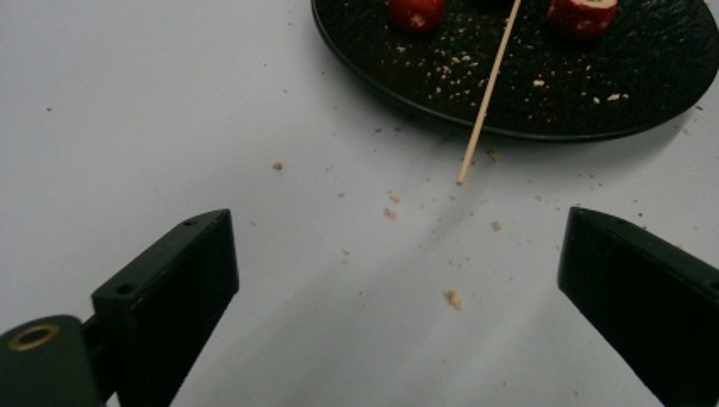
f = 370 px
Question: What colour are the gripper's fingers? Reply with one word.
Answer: Black

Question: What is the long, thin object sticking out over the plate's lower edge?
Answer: A thin wooden stick

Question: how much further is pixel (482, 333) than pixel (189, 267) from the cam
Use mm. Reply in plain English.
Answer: Roughly 57 mm farther from the camera.

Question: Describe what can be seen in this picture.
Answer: A dark plate holding some red, round pieces and a thin wooden stick sits at the top of a pale surface. Small crumbs are scattered over the plate and the surface. Two black gripper fingers reach in from the left and right sides.

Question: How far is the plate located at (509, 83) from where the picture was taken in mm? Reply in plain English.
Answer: Around 179 mm.

